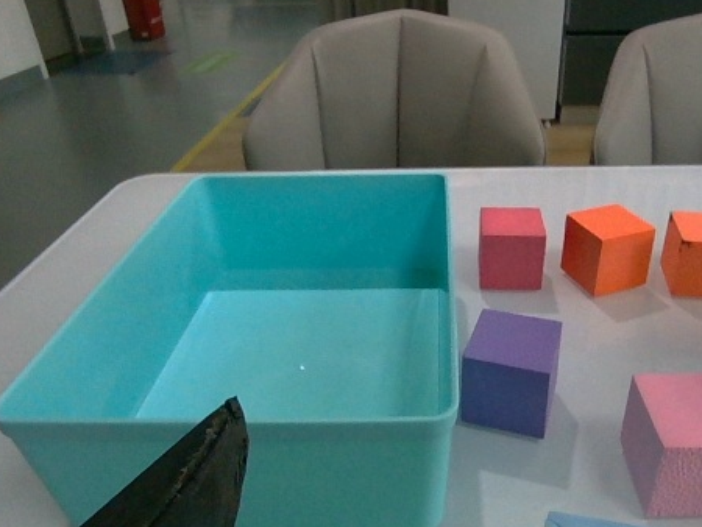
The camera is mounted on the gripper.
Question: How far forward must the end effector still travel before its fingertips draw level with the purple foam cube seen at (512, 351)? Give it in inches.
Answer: Approximately 10 in.

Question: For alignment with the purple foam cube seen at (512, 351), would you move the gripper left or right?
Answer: Pretty sure it's right.

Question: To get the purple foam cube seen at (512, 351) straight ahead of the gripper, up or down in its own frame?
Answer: Move down.

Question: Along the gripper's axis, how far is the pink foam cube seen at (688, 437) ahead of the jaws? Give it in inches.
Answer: About 7 in.

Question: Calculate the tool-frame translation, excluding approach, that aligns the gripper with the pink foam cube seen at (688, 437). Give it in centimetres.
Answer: Go 14 cm right and 18 cm down.

